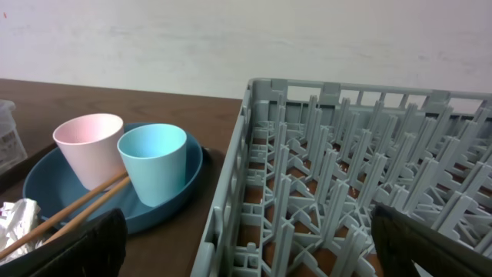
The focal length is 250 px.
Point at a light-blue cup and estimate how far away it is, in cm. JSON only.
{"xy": [152, 145], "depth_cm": 31.4}
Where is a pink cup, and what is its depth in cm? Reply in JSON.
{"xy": [93, 154], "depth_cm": 28.6}
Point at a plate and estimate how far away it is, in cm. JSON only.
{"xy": [54, 188], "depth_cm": 30.6}
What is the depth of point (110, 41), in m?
0.59
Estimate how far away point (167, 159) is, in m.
0.26
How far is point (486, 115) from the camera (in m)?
0.41
